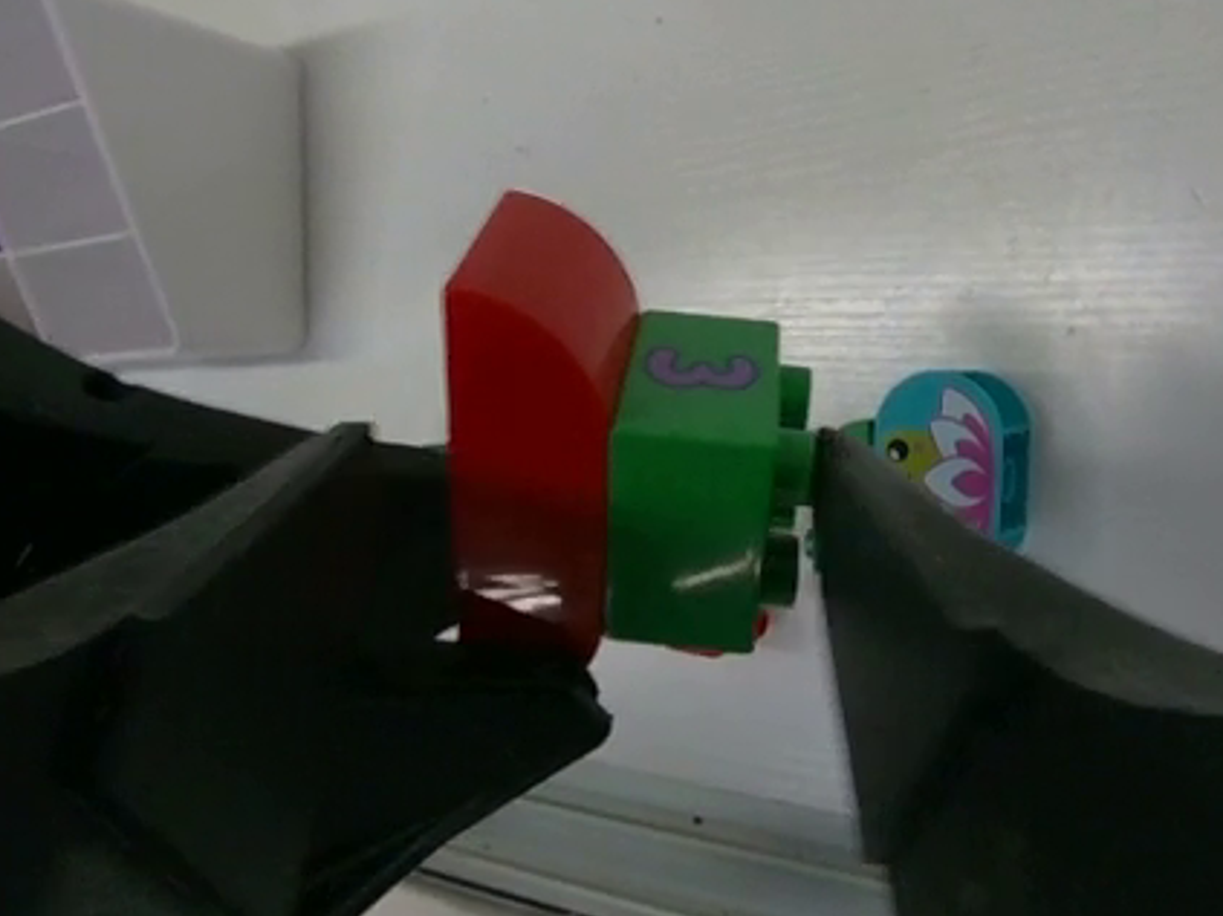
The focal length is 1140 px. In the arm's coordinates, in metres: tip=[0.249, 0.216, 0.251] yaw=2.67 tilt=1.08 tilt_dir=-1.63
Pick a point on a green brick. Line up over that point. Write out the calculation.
Green brick: pixel (701, 481)
Where the gripper would land: (588, 458)
Offset right in the image: about 0.021 m
Offset up in the image: about -0.002 m
Image right, in the arm's axes = (cos(yaw), sin(yaw)) = (cos(2.67), sin(2.67)) = (-0.891, 0.454)
Image up, in the arm's axes = (-sin(yaw), cos(yaw)) = (-0.454, -0.891)
Move = offset right * image right + offset up * image up = 0.021 * (-0.891, 0.454) + (-0.002) * (-0.454, -0.891) = (-0.018, 0.011) m
Target = tip + move = (0.249, 0.216) + (-0.018, 0.011) = (0.231, 0.227) m
Length of the move = sqrt((-0.018)^2 + 0.011^2) = 0.021 m
Lined up before moving (within 0.02 m)? 0.021 >= 0.02, so no
